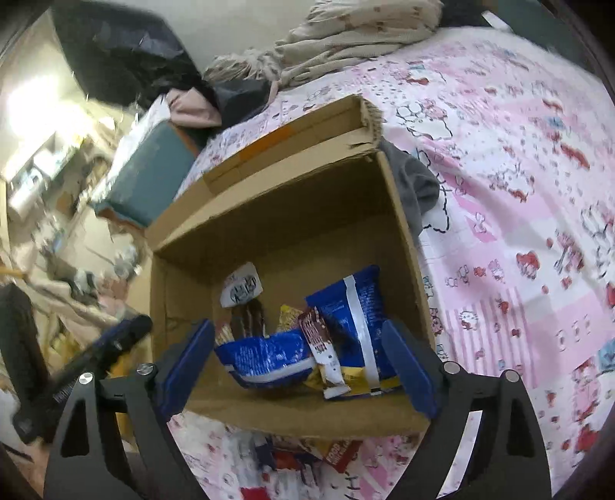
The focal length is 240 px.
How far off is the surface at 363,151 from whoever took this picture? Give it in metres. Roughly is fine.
0.15
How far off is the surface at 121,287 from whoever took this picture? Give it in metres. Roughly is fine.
1.85
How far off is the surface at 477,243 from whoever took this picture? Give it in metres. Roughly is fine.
0.19
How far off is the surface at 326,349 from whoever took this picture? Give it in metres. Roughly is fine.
0.19
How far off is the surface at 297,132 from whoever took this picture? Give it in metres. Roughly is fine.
0.31
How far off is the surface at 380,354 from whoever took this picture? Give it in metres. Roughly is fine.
0.17
